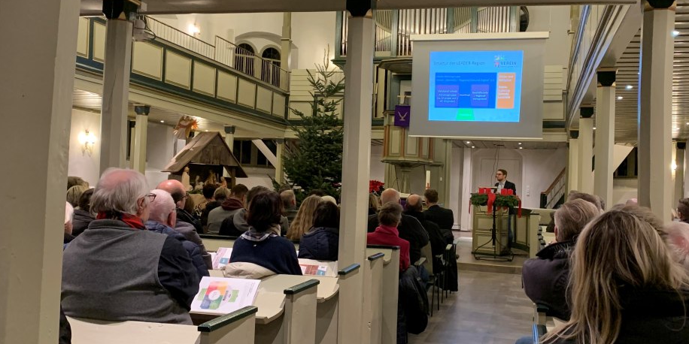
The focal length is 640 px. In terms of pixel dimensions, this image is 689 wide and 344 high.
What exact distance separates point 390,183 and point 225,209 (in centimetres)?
1040

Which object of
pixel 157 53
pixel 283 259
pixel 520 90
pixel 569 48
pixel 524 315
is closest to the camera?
pixel 283 259

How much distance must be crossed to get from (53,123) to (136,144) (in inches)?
468

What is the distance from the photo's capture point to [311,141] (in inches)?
395

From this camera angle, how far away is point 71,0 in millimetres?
1791

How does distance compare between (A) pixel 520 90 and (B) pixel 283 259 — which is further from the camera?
(A) pixel 520 90

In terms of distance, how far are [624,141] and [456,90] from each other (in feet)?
39.8

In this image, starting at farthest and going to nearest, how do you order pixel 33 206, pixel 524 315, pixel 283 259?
pixel 524 315
pixel 283 259
pixel 33 206

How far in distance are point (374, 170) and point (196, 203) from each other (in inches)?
511

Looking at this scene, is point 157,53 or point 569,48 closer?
point 157,53

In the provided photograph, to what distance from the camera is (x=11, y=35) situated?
174 centimetres

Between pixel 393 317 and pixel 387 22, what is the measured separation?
1198cm

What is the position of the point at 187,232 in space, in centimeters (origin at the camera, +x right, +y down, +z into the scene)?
(-100, 39, 407)

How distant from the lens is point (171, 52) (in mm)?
13068

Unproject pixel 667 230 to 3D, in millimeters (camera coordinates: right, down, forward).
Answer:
(1178, 212, 2312)

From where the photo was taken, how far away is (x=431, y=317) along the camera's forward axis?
7172mm

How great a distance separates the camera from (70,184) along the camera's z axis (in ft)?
18.1

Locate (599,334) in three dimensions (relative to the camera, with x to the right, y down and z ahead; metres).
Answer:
(0.65, 0.42, 1.62)

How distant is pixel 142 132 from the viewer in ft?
42.4

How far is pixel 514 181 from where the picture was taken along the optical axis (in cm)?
1985

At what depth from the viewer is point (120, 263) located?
2681mm

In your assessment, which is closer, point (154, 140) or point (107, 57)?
point (107, 57)

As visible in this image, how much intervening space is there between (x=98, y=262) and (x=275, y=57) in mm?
18690
